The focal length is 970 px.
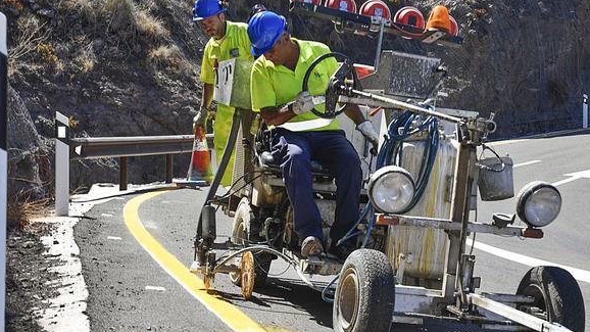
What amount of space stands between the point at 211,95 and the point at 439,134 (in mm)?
4458

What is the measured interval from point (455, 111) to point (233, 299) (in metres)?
2.14

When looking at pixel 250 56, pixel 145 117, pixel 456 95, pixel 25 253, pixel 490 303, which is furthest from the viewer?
pixel 456 95

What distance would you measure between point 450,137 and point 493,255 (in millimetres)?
4758

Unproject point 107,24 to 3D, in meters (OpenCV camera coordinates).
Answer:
(-4.84, -3.67, 25.08)

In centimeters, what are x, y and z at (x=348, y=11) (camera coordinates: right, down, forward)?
(46, -133, 837)

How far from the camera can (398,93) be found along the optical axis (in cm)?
671

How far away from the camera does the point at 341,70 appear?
5917mm

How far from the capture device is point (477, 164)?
5.46m

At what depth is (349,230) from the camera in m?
6.26

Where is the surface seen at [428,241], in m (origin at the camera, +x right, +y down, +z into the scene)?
(0.78, 0.44, 5.65)

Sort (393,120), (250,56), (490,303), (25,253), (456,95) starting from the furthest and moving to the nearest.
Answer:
(456,95)
(250,56)
(25,253)
(393,120)
(490,303)

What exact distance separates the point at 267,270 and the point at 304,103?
5.28ft

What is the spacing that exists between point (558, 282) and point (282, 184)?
2.24m

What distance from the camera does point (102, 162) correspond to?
20282mm

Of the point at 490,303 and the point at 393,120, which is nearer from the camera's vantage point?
the point at 490,303

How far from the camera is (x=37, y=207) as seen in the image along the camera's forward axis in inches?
431

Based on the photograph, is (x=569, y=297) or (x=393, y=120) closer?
(x=569, y=297)

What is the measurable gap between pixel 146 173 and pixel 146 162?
0.84 feet

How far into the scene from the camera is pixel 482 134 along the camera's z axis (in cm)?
525

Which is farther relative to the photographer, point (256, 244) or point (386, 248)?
point (256, 244)

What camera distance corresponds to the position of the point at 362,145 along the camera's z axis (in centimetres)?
755

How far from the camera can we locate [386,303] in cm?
496
